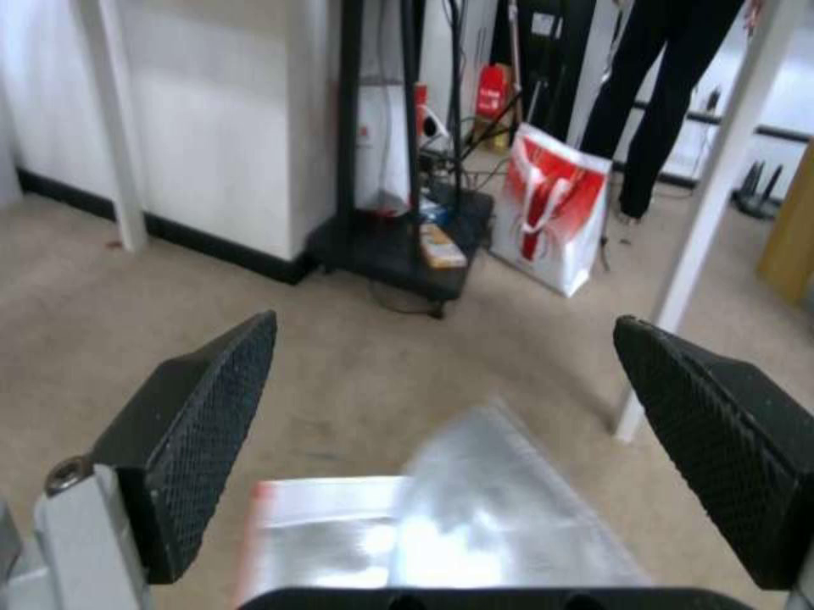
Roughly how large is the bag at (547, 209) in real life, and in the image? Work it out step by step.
Real span: about 30.4 cm
Edge pixels: (500, 197), (602, 225)
Apparent span = sqrt((602 - 500)^2 + (225 - 197)^2) = 106 px
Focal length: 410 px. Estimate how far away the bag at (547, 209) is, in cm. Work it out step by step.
Distance = focal length * real span / apparent span = 410 * 30.4 / 106 = 117.6 cm
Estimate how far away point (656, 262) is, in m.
1.505
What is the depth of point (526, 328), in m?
1.043
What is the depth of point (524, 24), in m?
2.395
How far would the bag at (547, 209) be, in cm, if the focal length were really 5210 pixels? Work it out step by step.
Distance = focal length * real span / apparent span = 5210 * 30.4 / 106 = 1494.2 cm
